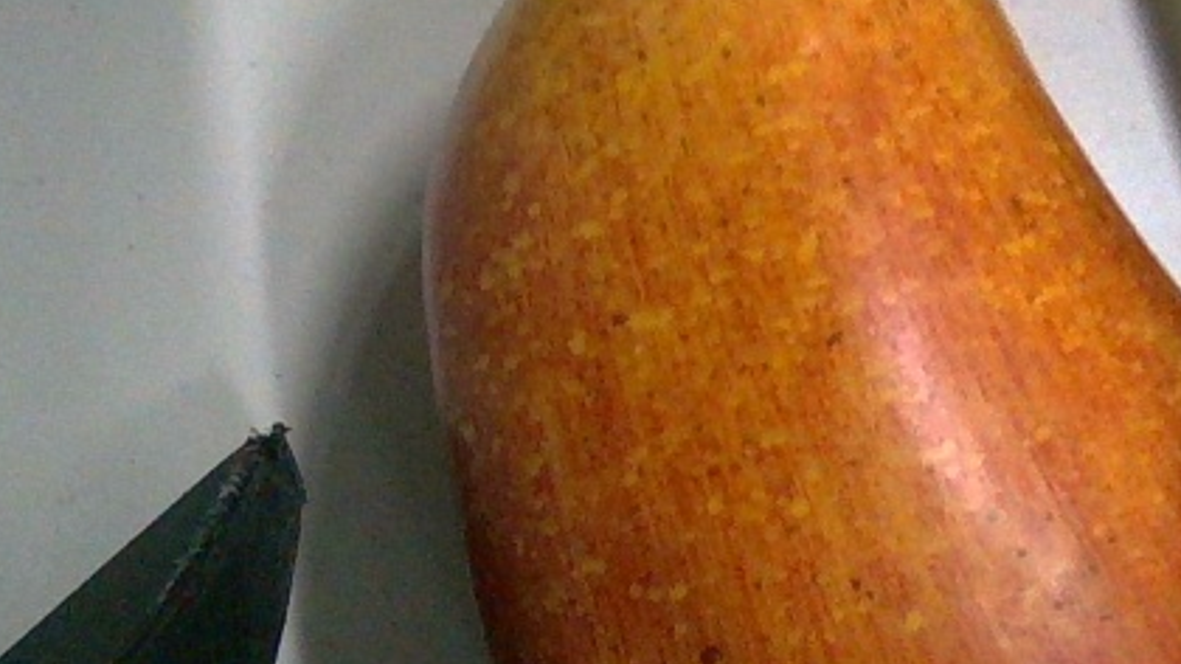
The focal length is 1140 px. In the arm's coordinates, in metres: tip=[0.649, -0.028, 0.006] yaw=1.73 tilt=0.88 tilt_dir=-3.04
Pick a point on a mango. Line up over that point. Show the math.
Mango: pixel (856, 426)
Where the gripper would land: (762, 476)
Error right in the picture ~ 0.000 m
Error up in the picture ~ -0.002 m
Picture right, in the arm's axes = (cos(yaw), sin(yaw)) = (cos(1.73), sin(1.73)) = (-0.159, 0.987)
Picture up, in the arm's axes = (-sin(yaw), cos(yaw)) = (-0.987, -0.159)
Move = error right * picture right + error up * picture up = 0.000 * (-0.159, 0.987) + (-0.002) * (-0.987, -0.159) = (0.002, 0.000) m
Goal = tip + move = (0.649, -0.028) + (0.002, 0.000) = (0.651, -0.028) m
Distance to move = sqrt(0.002**2 + 0.000**2) = 0.002 m
Lined up already (within 0.02 m)? 0.002 < 0.02, so yes
